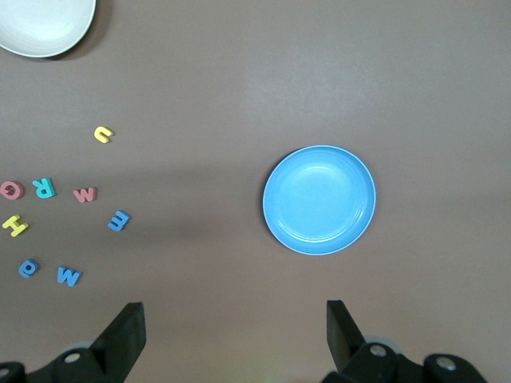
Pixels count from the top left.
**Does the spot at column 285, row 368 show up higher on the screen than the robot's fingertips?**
no

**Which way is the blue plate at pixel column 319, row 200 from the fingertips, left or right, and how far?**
right by 12.7 cm

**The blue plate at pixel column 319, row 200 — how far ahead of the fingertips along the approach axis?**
39.4 cm

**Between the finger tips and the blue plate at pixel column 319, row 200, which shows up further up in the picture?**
the blue plate at pixel column 319, row 200

